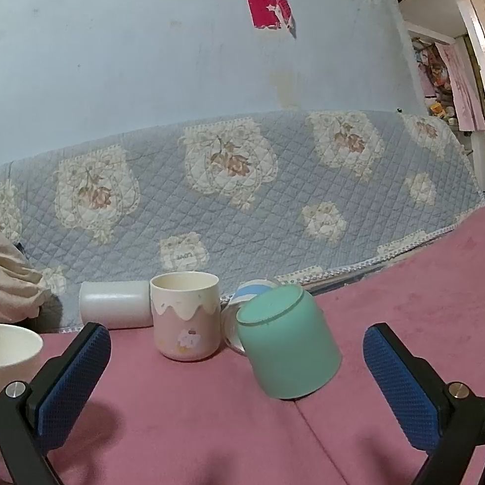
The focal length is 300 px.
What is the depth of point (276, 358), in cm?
25.9
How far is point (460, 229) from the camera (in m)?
0.55
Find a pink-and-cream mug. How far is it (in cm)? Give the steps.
Position in the image: (185, 314)
Edge pixels: (151, 318), (220, 315)
Span in pixels = sqrt((220 - 151)**2 + (318 - 315)**2) = 69 px
Actual span ~ 8.0 cm
Distance from the camera = focal length * actual span / span in pixels = 300 * 8.0 / 69 = 34.8 cm
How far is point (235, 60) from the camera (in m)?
0.68
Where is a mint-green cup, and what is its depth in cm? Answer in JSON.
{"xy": [290, 341], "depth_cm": 25.5}
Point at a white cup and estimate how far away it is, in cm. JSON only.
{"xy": [114, 302], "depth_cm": 41.6}
